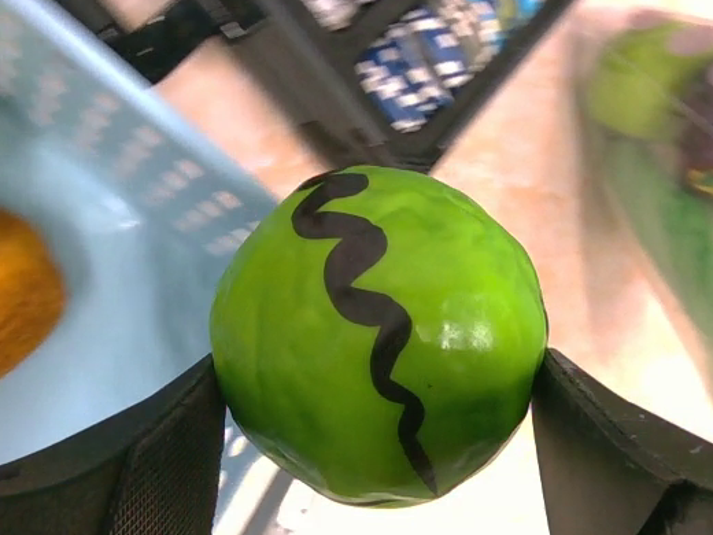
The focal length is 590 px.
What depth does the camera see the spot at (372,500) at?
12.0 cm
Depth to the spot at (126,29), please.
22.9 cm
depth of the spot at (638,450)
8.2 cm
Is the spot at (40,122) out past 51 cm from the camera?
no
